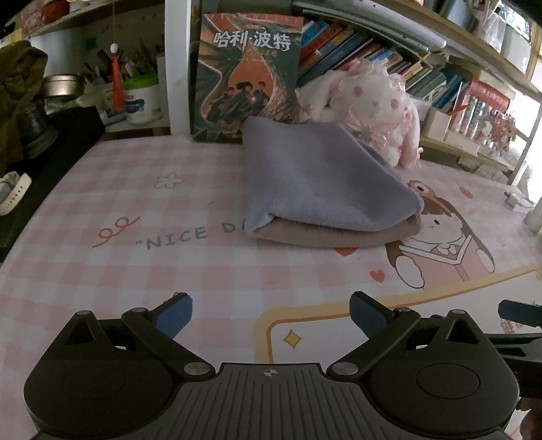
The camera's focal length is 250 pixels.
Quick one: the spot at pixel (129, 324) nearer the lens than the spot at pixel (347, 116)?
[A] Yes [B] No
A
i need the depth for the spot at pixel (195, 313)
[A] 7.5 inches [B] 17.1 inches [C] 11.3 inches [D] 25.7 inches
A
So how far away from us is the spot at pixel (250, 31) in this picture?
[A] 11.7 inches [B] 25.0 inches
A
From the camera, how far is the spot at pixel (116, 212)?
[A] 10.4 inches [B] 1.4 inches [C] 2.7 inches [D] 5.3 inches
A
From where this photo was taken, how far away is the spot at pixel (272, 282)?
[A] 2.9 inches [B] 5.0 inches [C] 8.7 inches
C
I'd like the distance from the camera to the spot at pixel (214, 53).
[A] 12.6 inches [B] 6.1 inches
A
